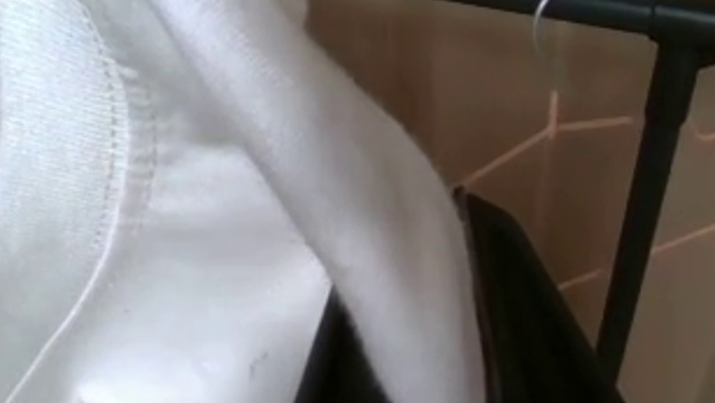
Is it the case that the point at (646, 252) is closer to the camera than the point at (597, 131)? (yes/no)

yes

Give me the depth of the point at (483, 101). Use inches.

~29.4 inches

Depth estimate for the point at (534, 71), please. Use inches.

~28.1 inches

In the actual world, the point at (534, 71) is how far from the point at (550, 166)? Use inches.

~4.4 inches

What's the distance from my viewpoint to the point at (439, 92)? Use inches.

~29.8 inches

Quick one: depth of the point at (688, 234)? Use inches.

~28.4 inches

Estimate, in the real 3D scene, the distance from the point at (597, 131) to the point at (688, 234). Use inches.

~5.2 inches

how about the point at (550, 166), is it farther than 70 inches from the camera
(yes/no)

no

